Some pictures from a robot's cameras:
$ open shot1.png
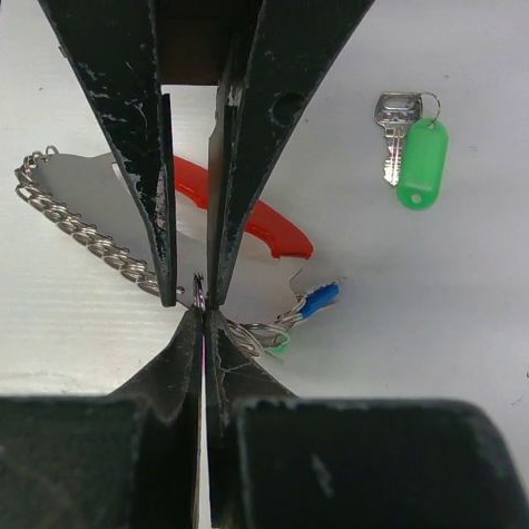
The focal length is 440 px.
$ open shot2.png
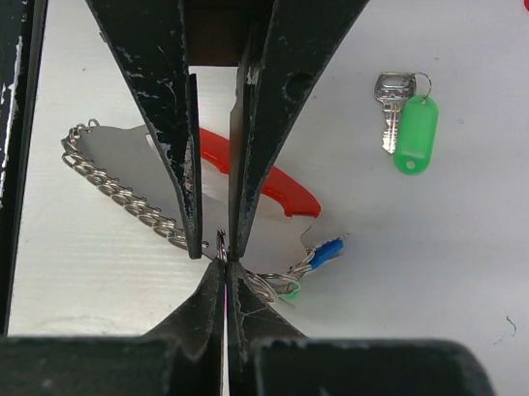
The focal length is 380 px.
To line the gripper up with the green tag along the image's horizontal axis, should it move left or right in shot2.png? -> right
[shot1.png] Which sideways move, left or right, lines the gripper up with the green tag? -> right
